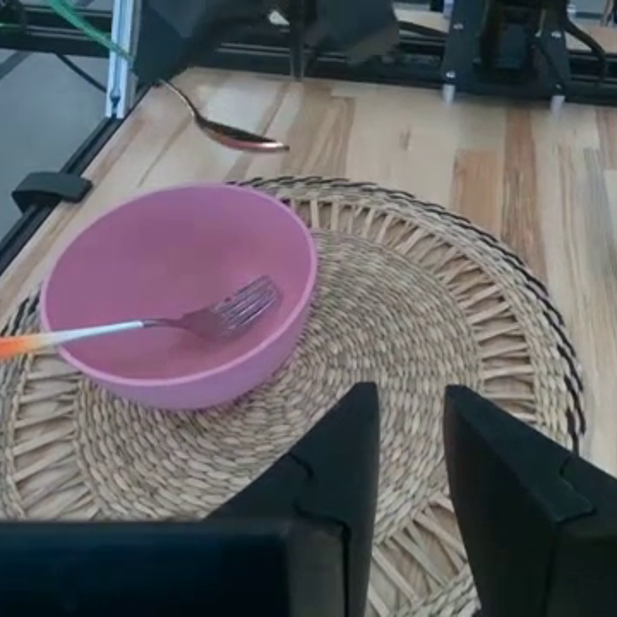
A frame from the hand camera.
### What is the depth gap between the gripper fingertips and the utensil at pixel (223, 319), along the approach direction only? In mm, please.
approximately 229mm

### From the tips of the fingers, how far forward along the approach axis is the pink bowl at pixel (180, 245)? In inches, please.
approximately 9.9in

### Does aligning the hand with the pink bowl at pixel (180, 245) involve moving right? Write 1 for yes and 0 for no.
0

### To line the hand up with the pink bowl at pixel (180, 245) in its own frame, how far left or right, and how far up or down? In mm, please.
left by 124mm, down by 30mm

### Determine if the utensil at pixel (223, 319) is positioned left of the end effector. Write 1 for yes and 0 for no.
1

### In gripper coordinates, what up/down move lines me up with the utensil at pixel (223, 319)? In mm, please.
down by 71mm

